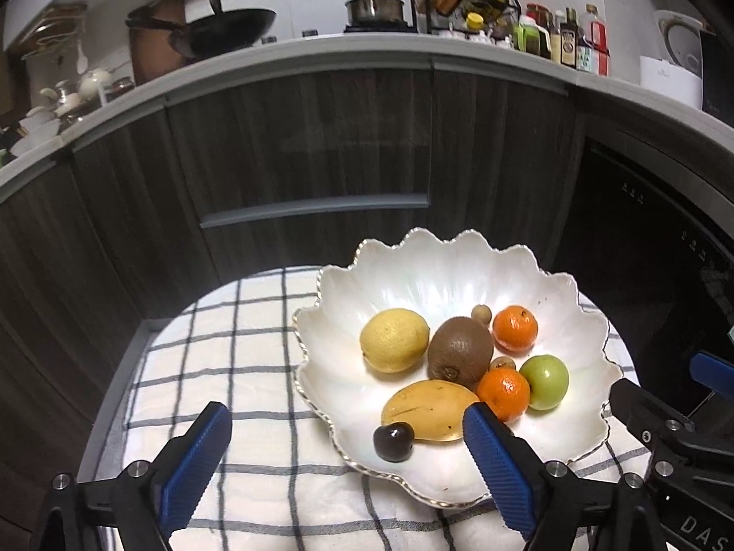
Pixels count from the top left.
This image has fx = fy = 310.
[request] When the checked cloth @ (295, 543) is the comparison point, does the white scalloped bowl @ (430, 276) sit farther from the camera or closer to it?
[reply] Farther.
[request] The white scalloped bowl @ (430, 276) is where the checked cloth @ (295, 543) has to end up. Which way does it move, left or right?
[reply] Right.
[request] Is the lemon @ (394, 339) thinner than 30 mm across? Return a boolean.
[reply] False
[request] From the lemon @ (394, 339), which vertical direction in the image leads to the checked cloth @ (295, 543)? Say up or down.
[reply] Down.
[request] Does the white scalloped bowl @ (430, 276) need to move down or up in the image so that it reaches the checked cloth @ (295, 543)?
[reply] Down.
